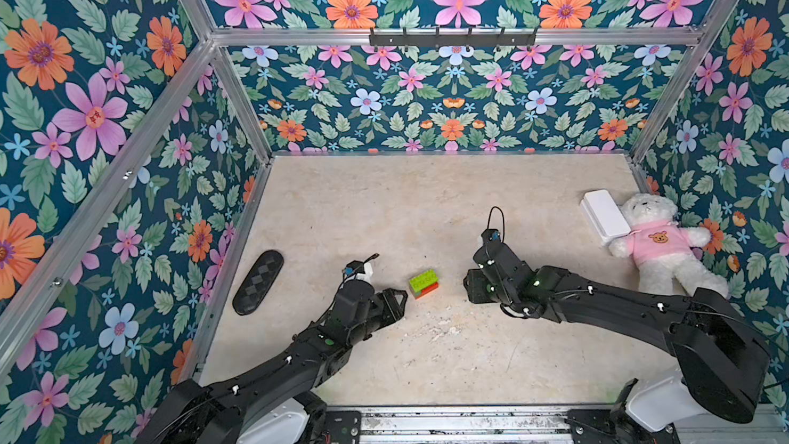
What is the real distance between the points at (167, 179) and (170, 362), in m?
0.392
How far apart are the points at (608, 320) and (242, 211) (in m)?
1.006
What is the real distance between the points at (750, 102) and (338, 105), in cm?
99.3
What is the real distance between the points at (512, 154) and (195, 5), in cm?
92.4
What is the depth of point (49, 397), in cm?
58.0
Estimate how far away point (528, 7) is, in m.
0.910
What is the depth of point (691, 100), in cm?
102.4
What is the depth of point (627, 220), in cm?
99.9
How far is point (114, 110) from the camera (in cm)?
69.7
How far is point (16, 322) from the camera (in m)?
0.498
